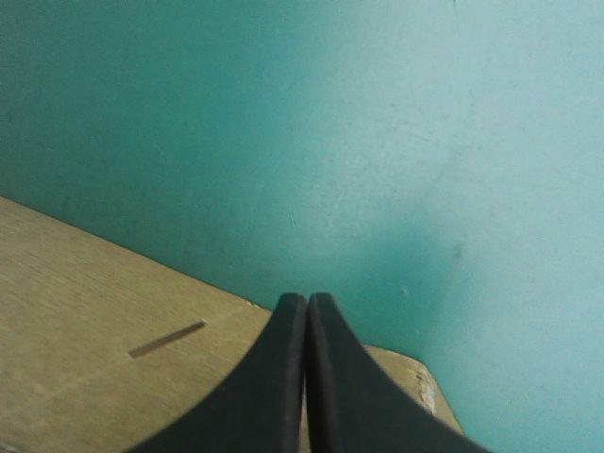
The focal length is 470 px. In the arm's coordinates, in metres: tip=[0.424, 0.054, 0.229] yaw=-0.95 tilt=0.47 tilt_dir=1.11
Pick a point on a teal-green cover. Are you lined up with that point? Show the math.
Teal-green cover: pixel (393, 156)
Where the gripper would land: (363, 274)
Offset right in the image: about 0.016 m
Offset up in the image: about 0.069 m
Image right, in the arm's axes = (cos(yaw), sin(yaw)) = (cos(-0.95), sin(-0.95)) = (0.582, -0.813)
Image up, in the arm's axes = (-sin(yaw), cos(yaw)) = (0.813, 0.582)
Move = offset right * image right + offset up * image up = 0.016 * (0.582, -0.813) + 0.069 * (0.813, 0.582) = (0.065, 0.027) m
Target = tip + move = (0.424, 0.054) + (0.065, 0.027) = (0.489, 0.081) m
Length of the move = sqrt(0.065^2 + 0.027^2) = 0.070 m
Lined up (within 0.02 m)? 0.070 >= 0.02, so no
